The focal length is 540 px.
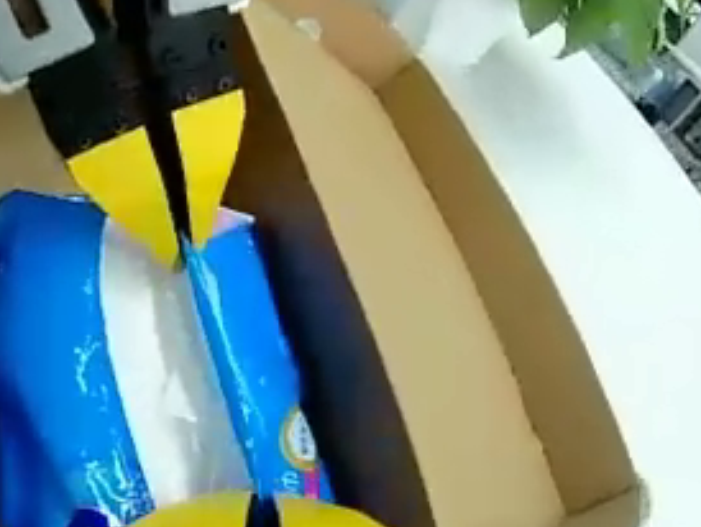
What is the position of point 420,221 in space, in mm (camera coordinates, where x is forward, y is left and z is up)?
(261, -35, 20)

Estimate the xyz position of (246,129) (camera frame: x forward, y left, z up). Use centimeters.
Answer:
(19.6, 3.8, 5.1)

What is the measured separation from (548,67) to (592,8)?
11.29 inches

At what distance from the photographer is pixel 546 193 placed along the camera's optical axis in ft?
1.460

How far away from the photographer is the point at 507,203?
0.959 ft

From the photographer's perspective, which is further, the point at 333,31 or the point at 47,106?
the point at 333,31

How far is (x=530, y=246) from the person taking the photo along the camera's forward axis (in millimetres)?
279

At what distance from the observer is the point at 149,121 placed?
0.399 ft

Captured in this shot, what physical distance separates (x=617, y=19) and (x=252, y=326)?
423 millimetres

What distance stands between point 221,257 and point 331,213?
37 mm

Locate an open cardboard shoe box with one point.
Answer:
(431, 321)

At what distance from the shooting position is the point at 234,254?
0.153m

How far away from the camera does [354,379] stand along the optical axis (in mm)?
144

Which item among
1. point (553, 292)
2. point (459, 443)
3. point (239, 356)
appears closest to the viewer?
point (239, 356)

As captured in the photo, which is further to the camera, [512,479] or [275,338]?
[512,479]

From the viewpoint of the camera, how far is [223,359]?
0.131 m

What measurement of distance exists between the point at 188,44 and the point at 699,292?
0.596 metres

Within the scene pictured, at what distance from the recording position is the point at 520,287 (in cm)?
27.7
